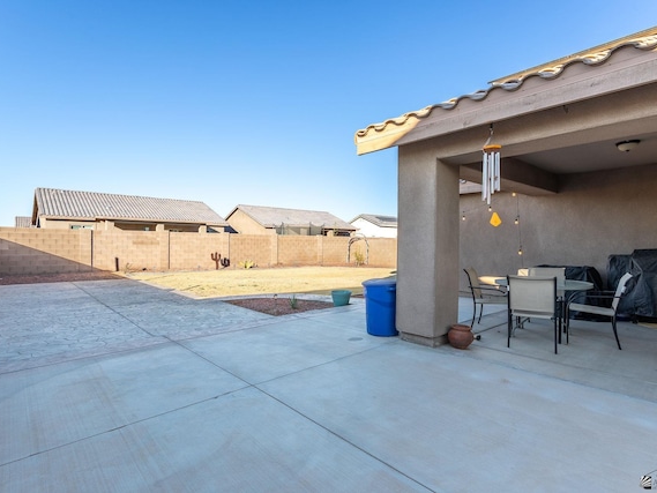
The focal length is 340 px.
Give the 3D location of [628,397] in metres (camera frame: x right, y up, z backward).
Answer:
(2.82, -1.42, -3.26)

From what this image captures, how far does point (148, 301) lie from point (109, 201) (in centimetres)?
2068

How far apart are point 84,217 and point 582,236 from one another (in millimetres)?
25920

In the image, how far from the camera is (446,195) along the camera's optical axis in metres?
5.03

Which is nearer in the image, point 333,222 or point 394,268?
point 394,268

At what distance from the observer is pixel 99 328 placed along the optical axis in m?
5.98

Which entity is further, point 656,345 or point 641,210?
point 641,210

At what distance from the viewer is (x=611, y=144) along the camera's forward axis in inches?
217

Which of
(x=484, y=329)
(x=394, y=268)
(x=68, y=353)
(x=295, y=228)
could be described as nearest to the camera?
(x=68, y=353)

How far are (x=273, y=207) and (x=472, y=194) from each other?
107 ft

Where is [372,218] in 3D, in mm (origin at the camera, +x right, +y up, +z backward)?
(5926, 3730, -46545)

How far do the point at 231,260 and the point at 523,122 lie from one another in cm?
1821

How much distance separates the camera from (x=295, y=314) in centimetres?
716

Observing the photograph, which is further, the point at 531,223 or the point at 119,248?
the point at 119,248

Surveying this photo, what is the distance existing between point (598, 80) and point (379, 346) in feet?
12.6

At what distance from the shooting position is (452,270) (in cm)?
516

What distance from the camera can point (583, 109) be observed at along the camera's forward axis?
3639mm

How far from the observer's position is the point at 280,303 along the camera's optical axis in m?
8.66

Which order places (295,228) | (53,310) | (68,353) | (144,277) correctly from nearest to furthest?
(68,353), (53,310), (144,277), (295,228)

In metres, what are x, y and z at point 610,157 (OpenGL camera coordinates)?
(5.14, 1.62, -6.33)

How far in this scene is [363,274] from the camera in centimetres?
1851

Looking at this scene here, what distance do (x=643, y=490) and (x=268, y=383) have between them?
9.49 ft

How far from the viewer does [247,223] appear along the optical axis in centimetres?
3609
